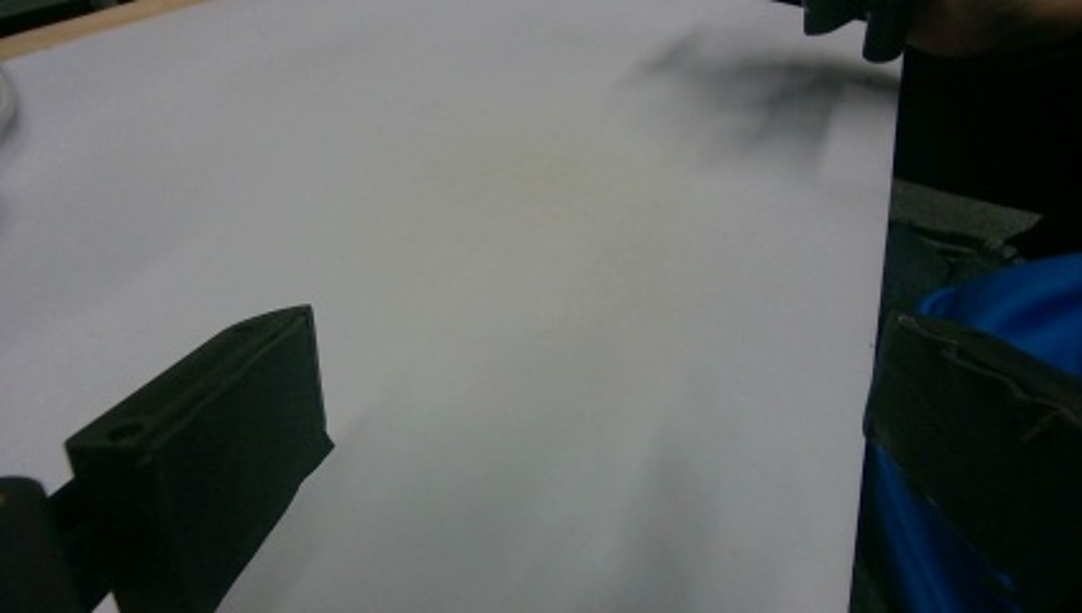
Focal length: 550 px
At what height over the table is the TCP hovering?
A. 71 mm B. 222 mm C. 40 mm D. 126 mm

A

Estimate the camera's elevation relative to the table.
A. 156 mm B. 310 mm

A

